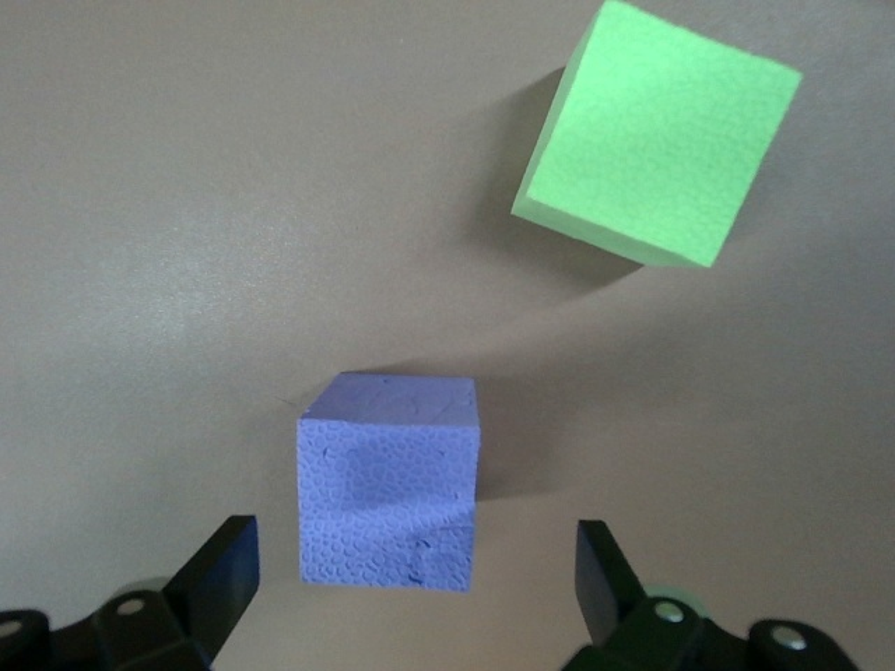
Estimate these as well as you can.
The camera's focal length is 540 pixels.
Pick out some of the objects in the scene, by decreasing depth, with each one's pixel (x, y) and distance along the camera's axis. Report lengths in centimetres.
blue foam cube: [388, 463]; 17.6 cm
green foam cube: [656, 133]; 15.6 cm

